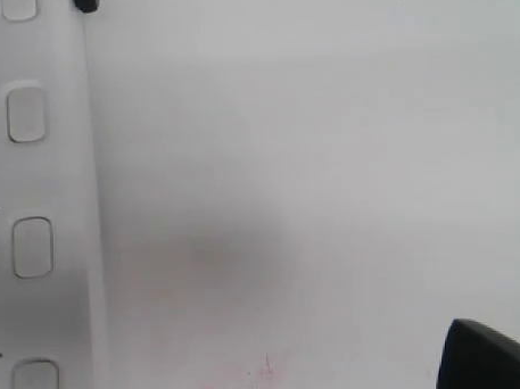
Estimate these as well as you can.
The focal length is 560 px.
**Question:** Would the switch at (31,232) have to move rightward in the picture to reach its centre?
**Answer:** Yes

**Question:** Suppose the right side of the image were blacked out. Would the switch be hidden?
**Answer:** No

